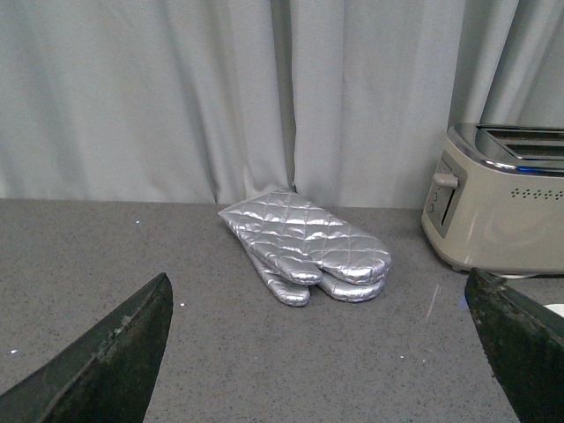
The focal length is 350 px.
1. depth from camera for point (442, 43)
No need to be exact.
51 cm
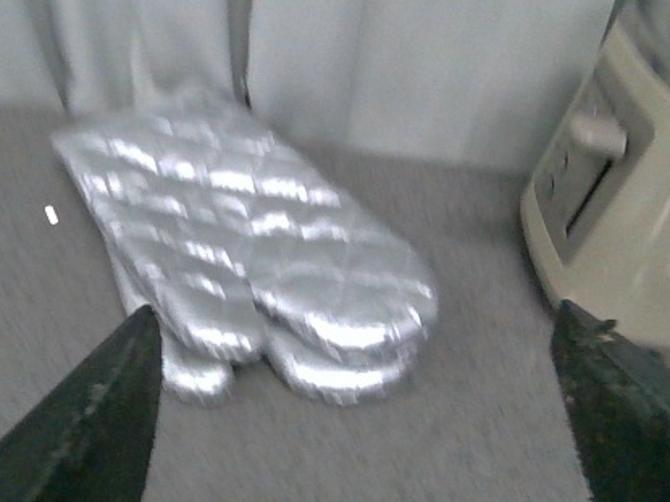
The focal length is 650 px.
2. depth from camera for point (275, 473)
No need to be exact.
34 cm
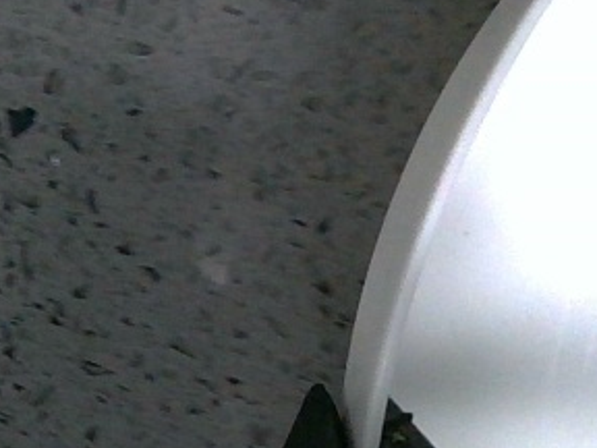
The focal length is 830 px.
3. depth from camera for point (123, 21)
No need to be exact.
11 cm
